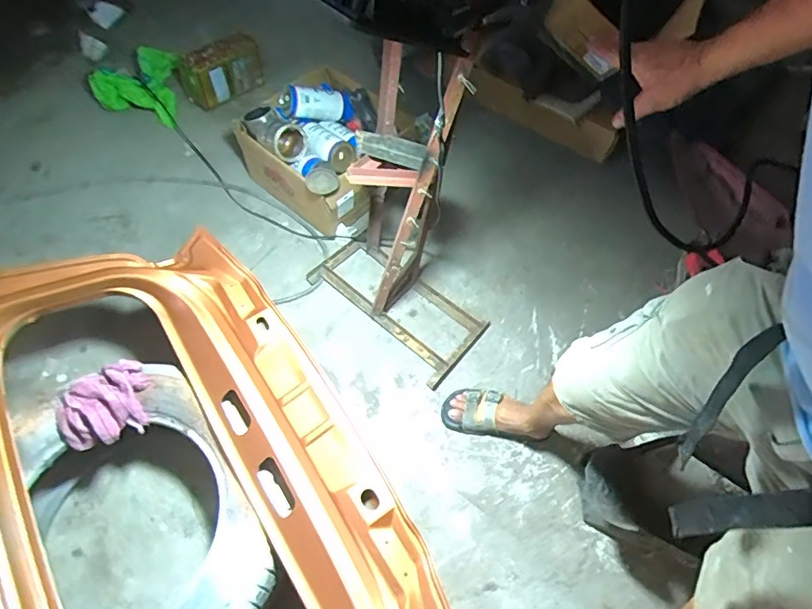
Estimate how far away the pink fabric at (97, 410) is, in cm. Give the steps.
Edge pixels: (55, 418), (150, 384)
Real size ≈ 19.9 cm
Apparent size = √((150 - 55)² + (418 - 384)²) = 101 px
Focal length ≈ 490 px
Distance from the camera = focal length × real size / apparent size = 490 × 19.9 / 101 = 96.5 cm
